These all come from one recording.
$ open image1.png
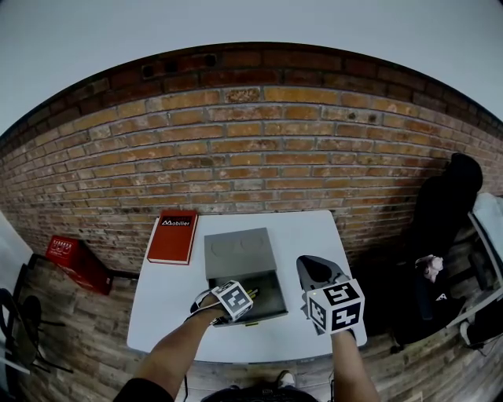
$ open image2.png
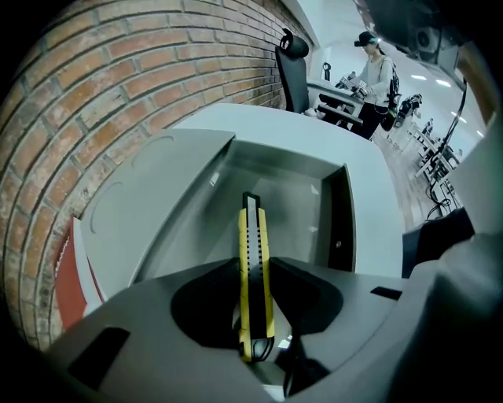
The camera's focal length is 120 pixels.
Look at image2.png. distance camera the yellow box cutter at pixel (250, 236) 10.2 centimeters.
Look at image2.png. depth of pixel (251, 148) 15.5 centimeters.
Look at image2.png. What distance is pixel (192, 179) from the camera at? 10.5 centimeters.
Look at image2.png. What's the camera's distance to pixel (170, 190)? 9.9 centimeters.
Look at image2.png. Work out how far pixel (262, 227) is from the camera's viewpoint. 10.4 centimeters.
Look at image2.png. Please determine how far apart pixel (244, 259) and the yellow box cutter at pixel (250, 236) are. 2.0 centimeters.
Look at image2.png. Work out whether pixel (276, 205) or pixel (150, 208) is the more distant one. Pixel (276, 205).
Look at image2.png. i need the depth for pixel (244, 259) 9.5 centimeters.
